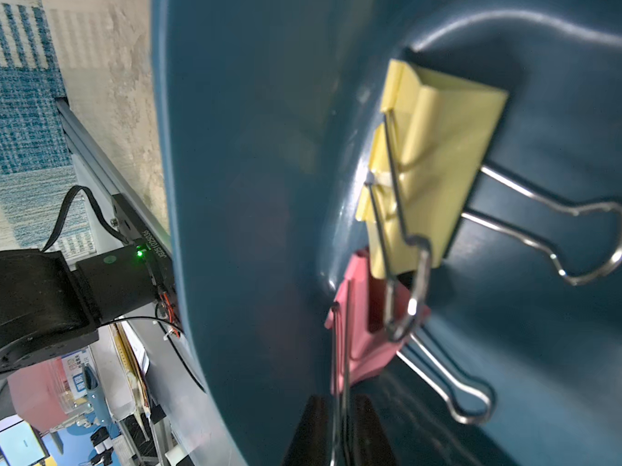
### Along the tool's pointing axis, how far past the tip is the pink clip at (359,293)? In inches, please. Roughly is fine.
1in

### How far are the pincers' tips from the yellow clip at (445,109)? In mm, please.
85mm

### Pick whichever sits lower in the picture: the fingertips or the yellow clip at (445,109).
the fingertips

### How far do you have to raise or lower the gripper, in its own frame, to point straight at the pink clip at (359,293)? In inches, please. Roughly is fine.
1in up

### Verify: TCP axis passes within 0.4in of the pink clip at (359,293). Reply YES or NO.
NO

